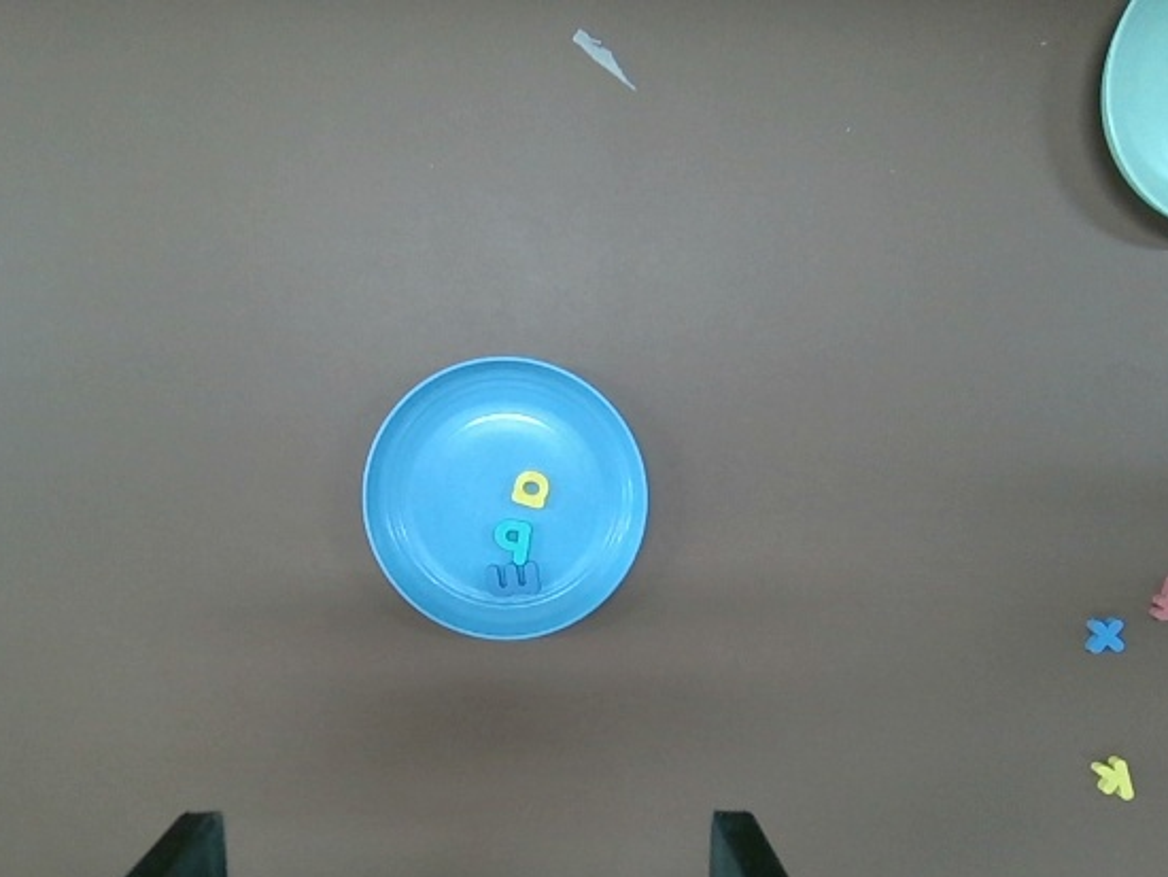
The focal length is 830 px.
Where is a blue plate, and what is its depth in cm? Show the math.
Position in the image: (504, 468)
Edges: (364, 497), (646, 497)
Apparent span = 646 - 364 = 282 px
Actual span ≈ 19.5 cm
Distance from the camera = focal length × actual span / apparent span = 830 × 19.5 / 282 = 57.4 cm
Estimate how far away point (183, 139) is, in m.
0.562
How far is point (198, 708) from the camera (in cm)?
61.8
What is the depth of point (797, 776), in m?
0.619
